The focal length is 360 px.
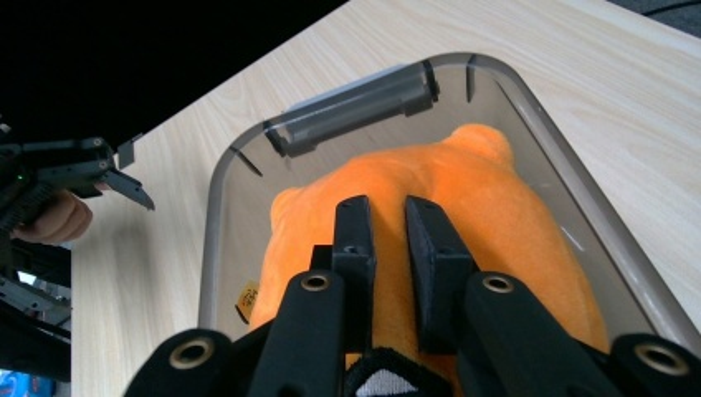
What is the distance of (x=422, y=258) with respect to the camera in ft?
0.256

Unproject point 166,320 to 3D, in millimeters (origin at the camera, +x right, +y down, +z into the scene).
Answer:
(-163, 108, 317)

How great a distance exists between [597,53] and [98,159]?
0.434m

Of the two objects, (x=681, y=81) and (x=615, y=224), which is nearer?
(x=615, y=224)

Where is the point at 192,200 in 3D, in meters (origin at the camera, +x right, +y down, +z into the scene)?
(-0.168, 0.003, 0.382)

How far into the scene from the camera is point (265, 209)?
223 mm

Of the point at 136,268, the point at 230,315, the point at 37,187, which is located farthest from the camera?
the point at 136,268

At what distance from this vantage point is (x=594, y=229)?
12.2 cm

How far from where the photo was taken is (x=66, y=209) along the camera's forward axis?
1.020ft

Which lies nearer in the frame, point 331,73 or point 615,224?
point 615,224

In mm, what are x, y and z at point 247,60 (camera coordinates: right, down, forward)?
(-184, -246, 640)

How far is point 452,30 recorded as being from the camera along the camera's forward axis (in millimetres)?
387

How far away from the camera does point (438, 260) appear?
0.232 feet

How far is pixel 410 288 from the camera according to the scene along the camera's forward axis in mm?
86

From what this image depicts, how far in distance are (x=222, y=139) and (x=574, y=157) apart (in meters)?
0.370

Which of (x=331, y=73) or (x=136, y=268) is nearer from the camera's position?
(x=136, y=268)

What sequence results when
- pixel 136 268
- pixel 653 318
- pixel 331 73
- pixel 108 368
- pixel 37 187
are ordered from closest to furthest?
pixel 653 318, pixel 37 187, pixel 108 368, pixel 136 268, pixel 331 73

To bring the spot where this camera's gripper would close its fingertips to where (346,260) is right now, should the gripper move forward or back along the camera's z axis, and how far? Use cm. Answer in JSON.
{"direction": "back", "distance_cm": 4.0}

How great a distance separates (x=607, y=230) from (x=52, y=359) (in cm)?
62.6

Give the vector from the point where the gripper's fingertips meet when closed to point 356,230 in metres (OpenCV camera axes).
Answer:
(-0.007, 0.001, -0.032)

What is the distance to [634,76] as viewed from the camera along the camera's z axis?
29.1 centimetres

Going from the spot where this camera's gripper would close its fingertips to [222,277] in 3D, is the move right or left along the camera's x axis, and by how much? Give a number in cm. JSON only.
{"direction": "left", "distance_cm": 6.7}

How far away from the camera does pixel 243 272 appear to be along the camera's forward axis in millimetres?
181

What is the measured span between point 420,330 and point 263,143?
15.6 centimetres

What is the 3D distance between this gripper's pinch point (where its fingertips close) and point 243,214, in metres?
0.110

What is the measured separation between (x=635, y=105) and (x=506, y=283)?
0.300 metres
